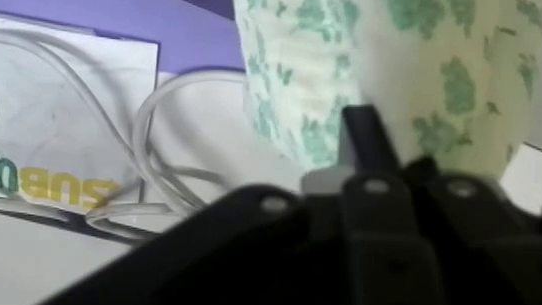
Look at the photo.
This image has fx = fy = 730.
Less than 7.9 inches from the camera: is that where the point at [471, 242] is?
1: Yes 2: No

1: Yes

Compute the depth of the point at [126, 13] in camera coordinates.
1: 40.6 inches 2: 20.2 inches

2: 20.2 inches

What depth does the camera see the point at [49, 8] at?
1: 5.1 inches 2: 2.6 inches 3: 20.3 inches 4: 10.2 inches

3: 20.3 inches

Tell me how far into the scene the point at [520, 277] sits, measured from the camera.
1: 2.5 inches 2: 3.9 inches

2: 3.9 inches

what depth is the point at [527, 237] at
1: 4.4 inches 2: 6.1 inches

1: 4.4 inches

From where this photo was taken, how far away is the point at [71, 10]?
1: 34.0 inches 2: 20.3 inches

2: 20.3 inches

